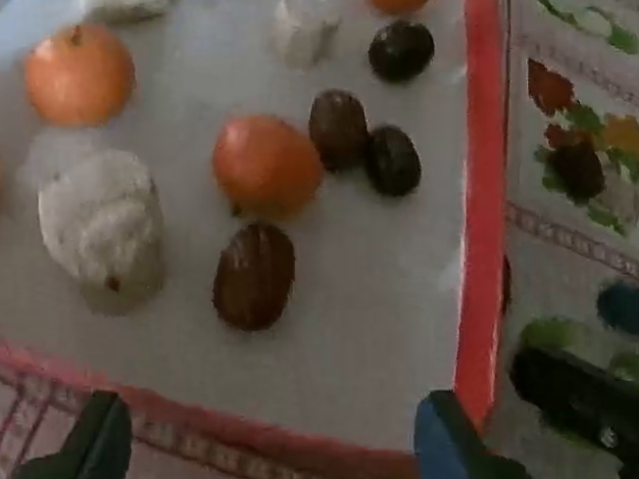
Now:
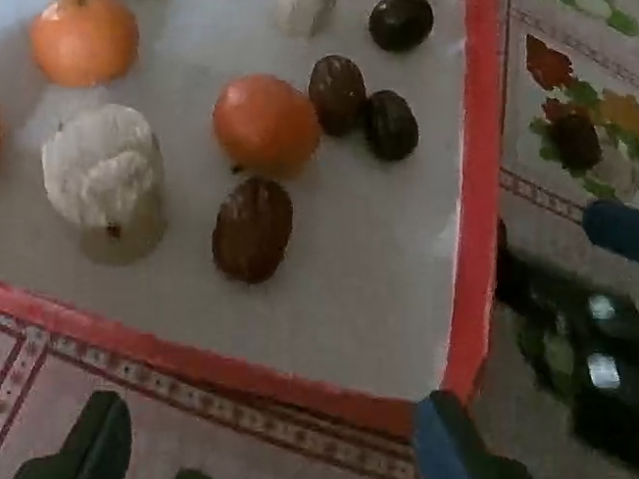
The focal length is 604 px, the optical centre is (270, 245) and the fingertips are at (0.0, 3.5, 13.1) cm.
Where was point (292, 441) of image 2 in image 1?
out of view
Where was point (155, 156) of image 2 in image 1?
[153, 202]
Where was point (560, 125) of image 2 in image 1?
[563, 152]
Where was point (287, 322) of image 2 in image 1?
[291, 369]
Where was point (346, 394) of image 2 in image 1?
[352, 442]
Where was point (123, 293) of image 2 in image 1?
[124, 344]
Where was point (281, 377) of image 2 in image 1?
[286, 426]
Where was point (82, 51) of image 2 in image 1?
[77, 90]
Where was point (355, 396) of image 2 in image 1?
[361, 444]
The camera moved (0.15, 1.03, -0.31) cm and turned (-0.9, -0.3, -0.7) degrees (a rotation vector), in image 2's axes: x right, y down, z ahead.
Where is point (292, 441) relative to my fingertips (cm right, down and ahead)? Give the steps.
Match in image 1: out of view, so can't triangulate
Estimated depth ≈ 15.6 cm
Right of the camera ≈ 0.6 cm
Down from the camera ≈ 5.3 cm
From the fingertips = (right, down, depth) - fingertips = (0.6, 5.3, 15.6) - (0.0, 3.5, 13.1) = (0.6, 1.8, 2.5) cm
Would closing now pinch that exact spot? no
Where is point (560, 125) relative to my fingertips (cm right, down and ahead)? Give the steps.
Match in image 1: (563, 152)
Lens distortion: too large to triangulate
Estimated depth ≈ 23.4 cm
Right of the camera ≈ 12.4 cm
Down from the camera ≈ -5.2 cm
From the fingertips = (right, down, depth) - fingertips = (12.4, -5.2, 23.4) - (0.0, 3.5, 13.1) = (12.4, -8.7, 10.3) cm
Would closing now pinch that exact spot? no
